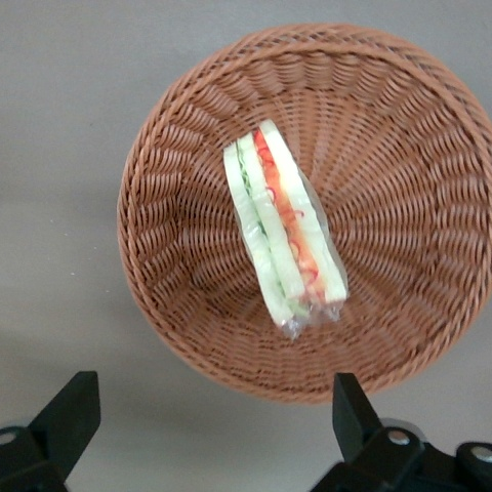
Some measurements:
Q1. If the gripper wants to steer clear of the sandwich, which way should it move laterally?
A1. Left

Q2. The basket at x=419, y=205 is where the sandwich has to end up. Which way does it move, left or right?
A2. Right

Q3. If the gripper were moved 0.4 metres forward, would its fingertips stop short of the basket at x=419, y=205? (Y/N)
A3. N

